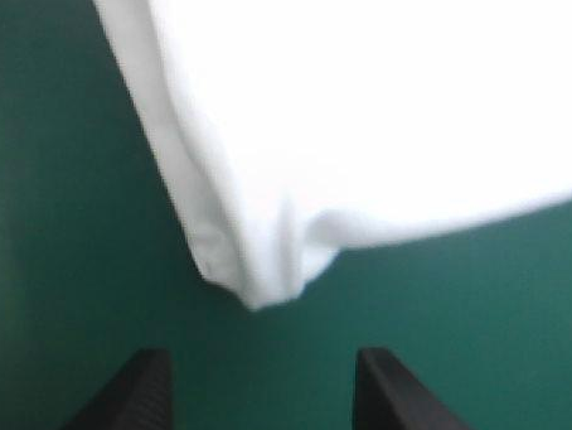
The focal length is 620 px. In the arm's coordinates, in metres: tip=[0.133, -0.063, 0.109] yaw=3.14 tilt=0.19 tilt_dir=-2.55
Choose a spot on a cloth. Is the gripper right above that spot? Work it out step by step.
Cloth: pixel (333, 105)
Where the gripper would land: (245, 321)
Error right in the image ≈ 0.022 m
Error up in the image ≈ 0.051 m
Image right, in the arm's axes = (cos(yaw), sin(yaw)) = (cos(3.14), sin(3.14)) = (-1.000, 0.002)
Image up, in the arm's axes = (-sin(yaw), cos(yaw)) = (-0.002, -1.000)
Move = error right × image right + error up × image up = 0.022 × (-1.000, 0.002) + 0.051 × (-0.002, -1.000) = (-0.022, -0.051) m
Goal = tip + move = (0.133, -0.063) + (-0.022, -0.051) = (0.111, -0.114) m
Distance to move = √((-0.022)² + (-0.051)²) = 0.056 m
Lined up (within 0.02 m)? 0.056 ≥ 0.02, so no
